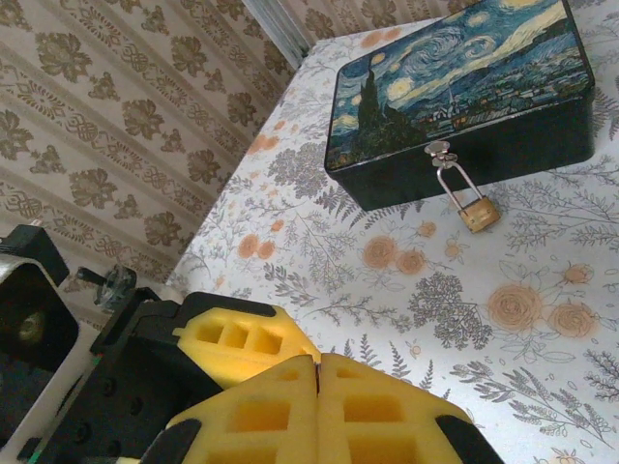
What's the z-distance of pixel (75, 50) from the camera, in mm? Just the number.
550
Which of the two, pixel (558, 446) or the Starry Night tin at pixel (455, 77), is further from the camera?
Starry Night tin at pixel (455, 77)
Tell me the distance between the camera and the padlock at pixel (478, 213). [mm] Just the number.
355
